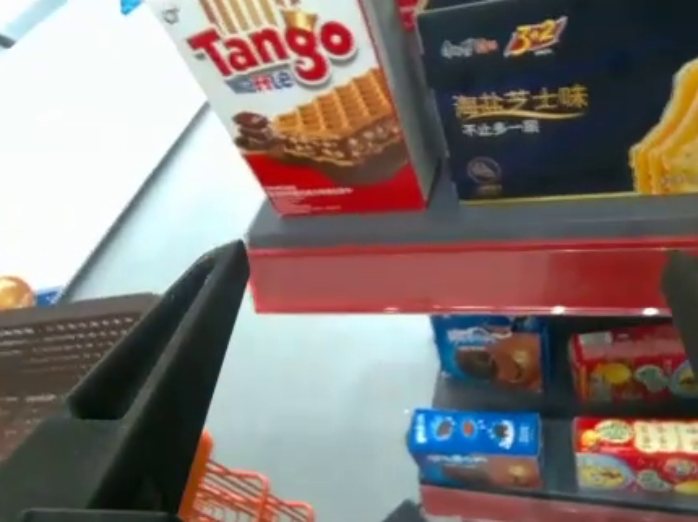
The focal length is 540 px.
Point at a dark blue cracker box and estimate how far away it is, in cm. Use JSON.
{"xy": [474, 449], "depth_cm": 54.5}
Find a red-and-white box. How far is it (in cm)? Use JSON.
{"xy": [299, 60], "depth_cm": 24.0}
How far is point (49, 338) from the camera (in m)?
0.424
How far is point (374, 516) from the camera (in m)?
1.155
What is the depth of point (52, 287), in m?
1.712
